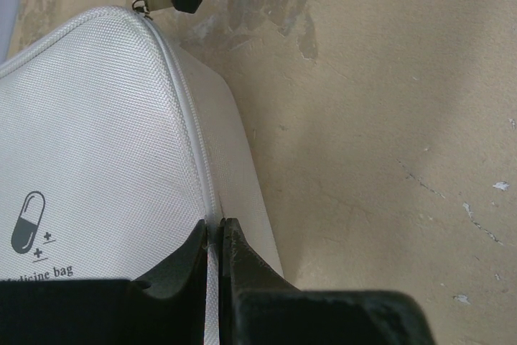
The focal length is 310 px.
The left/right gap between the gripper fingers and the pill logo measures 12.3 centimeters left.
